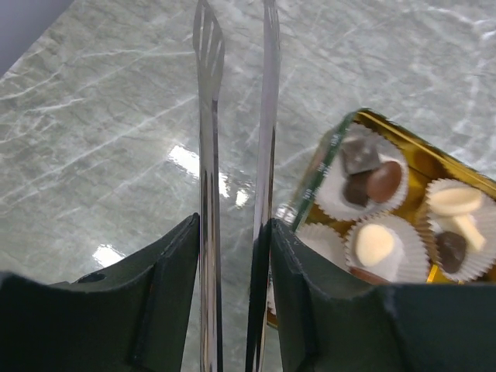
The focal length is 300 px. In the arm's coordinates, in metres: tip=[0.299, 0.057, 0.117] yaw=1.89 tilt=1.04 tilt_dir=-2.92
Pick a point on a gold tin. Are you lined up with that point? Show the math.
Gold tin: pixel (429, 164)
Where the gripper would land if lowered straight down: (220, 228)
Offset right in the picture ≈ 0.169 m
Offset up in the picture ≈ 0.053 m
Picture right, in the arm's axes = (cos(yaw), sin(yaw)) = (cos(1.89), sin(1.89)) = (-0.314, 0.949)
Picture up, in the arm's axes = (-sin(yaw), cos(yaw)) = (-0.949, -0.314)
Move = offset right * picture right + offset up * picture up = 0.169 * (-0.314, 0.949) + 0.053 * (-0.949, -0.314) = (-0.103, 0.144) m
Goal = tip + move = (0.299, 0.057) + (-0.103, 0.144) = (0.196, 0.201) m
Distance to move = sqrt((-0.103)^2 + 0.144^2) = 0.177 m
Lined up (within 0.02 m)? 0.177 >= 0.02, so no
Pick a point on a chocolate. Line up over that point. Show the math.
Chocolate: pixel (452, 244)
Where the gripper would land if lowered straight down: (220, 228)
Offset right in the picture ≈ 0.189 m
Offset up in the picture ≈ -0.012 m
Picture right, in the arm's axes = (cos(yaw), sin(yaw)) = (cos(1.89), sin(1.89)) = (-0.314, 0.949)
Picture up, in the arm's axes = (-sin(yaw), cos(yaw)) = (-0.949, -0.314)
Move = offset right * picture right + offset up * picture up = 0.189 * (-0.314, 0.949) + (-0.012) * (-0.949, -0.314) = (-0.048, 0.183) m
Goal = tip + move = (0.299, 0.057) + (-0.048, 0.183) = (0.251, 0.240) m
Distance to move = sqrt((-0.048)^2 + 0.183^2) = 0.189 m
Lined up to begin with (within 0.02 m)? 0.189 >= 0.02, so no
